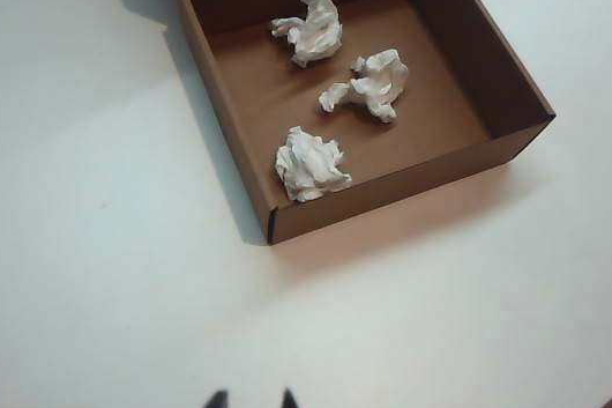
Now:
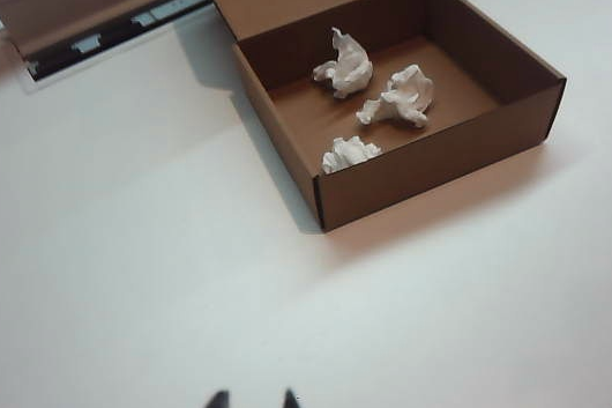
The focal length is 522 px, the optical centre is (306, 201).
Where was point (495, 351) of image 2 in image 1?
[432, 403]
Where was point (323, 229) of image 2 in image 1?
[270, 242]
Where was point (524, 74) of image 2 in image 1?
[510, 90]
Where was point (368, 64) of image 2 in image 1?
[339, 28]
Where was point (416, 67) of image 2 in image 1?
[394, 53]
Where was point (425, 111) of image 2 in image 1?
[394, 102]
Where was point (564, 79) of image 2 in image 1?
[552, 115]
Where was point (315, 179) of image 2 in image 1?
[272, 213]
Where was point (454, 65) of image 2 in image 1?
[431, 41]
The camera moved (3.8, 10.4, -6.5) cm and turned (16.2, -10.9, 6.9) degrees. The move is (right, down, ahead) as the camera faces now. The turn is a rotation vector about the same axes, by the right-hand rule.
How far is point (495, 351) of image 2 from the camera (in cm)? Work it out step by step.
In image 1: (432, 403)
Lens distortion: small
Corrected for the turn = (432, 403) rotated by (-16.2, 10.9, -6.9) degrees = (619, 597)
Disparity in y = 597 - 351 = 246 px
Pixels from centre = 597 - 201 = 396 px
Depth = (focal length × move down - pixels from centre × move ahead) / disparity = (522 × 10.4 - 396 × (-6.5)) / 246 = (5428.8 - (-2574)) / 246 = 8002.8 / 246 = 32.5 cm
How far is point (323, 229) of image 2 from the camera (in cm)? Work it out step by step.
In image 1: (270, 242)
Lens distortion: small
Corrected for the turn = (270, 242) rotated by (-16.2, 10.9, -6.9) degrees = (386, 397)
Disparity in y = 397 - 229 = 168 px
Pixels from centre = 397 - 201 = 196 px
Depth = (focal length × move down - pixels from centre × move ahead) / disparity = (522 × 10.4 - 196 × (-6.5)) / 168 = (5428.8 - (-1274)) / 168 = 6702.8 / 168 = 39.9 cm
